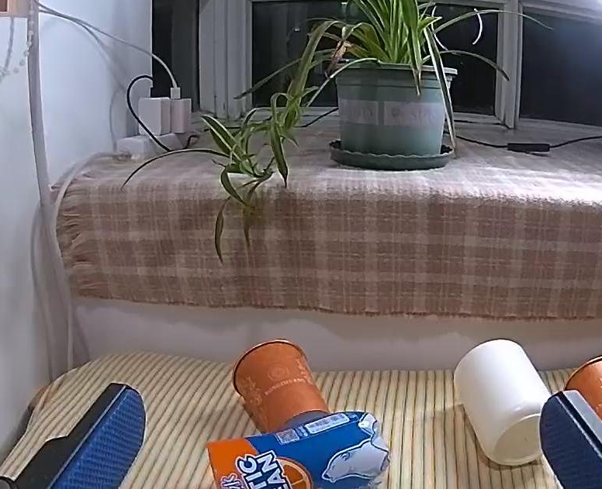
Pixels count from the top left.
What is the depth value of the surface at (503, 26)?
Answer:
1004 millimetres.
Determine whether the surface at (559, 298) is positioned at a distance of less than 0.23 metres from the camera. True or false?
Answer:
False.
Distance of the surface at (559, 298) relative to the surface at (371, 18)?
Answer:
371 millimetres or so.
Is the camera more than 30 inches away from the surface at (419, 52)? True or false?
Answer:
False.
